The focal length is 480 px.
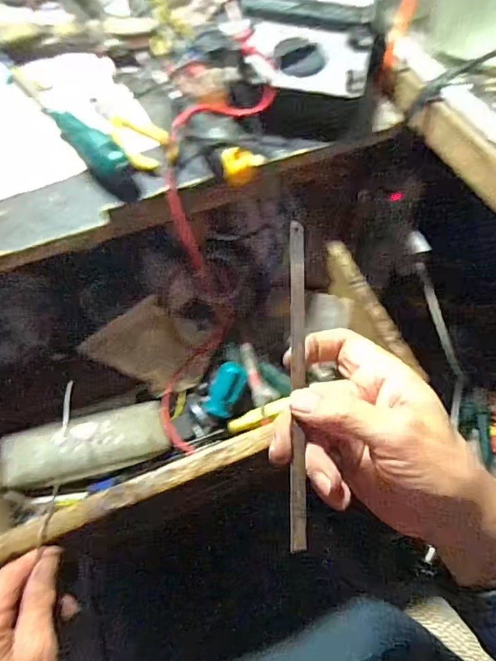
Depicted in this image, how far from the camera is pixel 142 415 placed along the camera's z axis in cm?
45.9

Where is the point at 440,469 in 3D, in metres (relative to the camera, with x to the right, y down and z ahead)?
(0.100, 0.075, 0.247)

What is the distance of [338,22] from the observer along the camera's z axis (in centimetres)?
44.5

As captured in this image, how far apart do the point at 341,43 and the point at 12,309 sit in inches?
14.35

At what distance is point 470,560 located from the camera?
0.906ft

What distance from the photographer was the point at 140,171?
0.389m

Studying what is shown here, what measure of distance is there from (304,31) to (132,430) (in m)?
0.377

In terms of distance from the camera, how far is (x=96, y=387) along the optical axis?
46.3 cm

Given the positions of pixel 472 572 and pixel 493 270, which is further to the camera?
pixel 493 270

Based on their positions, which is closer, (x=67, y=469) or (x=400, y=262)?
(x=67, y=469)

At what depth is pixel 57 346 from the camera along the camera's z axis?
0.457 m

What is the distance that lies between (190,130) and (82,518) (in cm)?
32.3

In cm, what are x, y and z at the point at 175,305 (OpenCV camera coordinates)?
(-7.9, -2.2, 51.2)

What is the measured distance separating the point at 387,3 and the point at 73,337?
17.13 inches

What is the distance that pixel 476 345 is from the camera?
2.295 ft

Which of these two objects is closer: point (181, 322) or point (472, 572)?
point (472, 572)

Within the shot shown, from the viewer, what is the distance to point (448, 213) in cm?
68.3

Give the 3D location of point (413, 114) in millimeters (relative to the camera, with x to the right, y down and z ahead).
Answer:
(150, -193, 478)

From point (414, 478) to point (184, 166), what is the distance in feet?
0.984

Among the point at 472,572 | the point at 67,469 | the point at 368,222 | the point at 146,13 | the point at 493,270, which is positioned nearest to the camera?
the point at 472,572

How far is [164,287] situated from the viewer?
509mm

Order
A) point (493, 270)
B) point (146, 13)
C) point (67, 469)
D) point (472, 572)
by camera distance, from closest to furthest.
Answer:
point (472, 572) < point (67, 469) < point (146, 13) < point (493, 270)

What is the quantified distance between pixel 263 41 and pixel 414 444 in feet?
1.152
